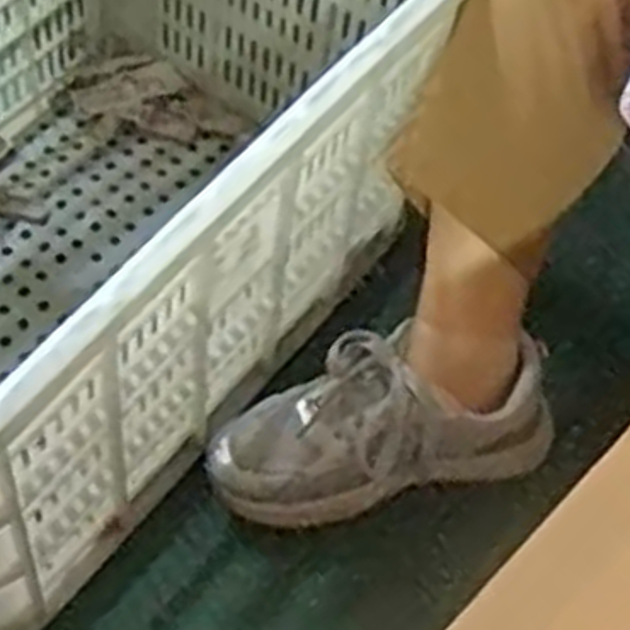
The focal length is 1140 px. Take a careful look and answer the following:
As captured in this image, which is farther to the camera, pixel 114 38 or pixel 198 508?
pixel 114 38

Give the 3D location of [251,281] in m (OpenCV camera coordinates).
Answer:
(-0.045, -0.023, 0.789)

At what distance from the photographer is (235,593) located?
0.855 meters

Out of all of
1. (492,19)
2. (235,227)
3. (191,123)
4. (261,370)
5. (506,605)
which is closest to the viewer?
(506,605)

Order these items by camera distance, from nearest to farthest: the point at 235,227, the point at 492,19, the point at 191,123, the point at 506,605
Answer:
the point at 506,605, the point at 235,227, the point at 492,19, the point at 191,123

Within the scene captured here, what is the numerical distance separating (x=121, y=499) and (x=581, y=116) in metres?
0.415

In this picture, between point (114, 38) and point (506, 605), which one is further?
point (114, 38)

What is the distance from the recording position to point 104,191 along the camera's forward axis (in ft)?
3.285

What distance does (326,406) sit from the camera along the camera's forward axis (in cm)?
82.7

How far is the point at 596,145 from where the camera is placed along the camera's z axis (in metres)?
0.802

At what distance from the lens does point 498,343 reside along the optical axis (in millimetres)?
821

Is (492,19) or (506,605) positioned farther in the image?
(492,19)

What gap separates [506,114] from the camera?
2.635ft

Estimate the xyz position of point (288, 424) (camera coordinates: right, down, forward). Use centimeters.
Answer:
(-2.0, 7.9, 82.9)

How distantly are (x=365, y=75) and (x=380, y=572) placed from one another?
0.379 metres

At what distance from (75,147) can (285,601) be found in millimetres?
455

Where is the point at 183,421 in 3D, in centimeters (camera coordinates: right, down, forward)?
(-9.6, 7.7, 82.2)

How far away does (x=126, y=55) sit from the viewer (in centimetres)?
107.8

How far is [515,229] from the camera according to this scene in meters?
0.822

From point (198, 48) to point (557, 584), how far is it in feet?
2.318

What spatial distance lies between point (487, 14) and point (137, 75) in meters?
0.397

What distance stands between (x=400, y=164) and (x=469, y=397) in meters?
0.172

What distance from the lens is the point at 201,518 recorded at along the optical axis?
2.789ft
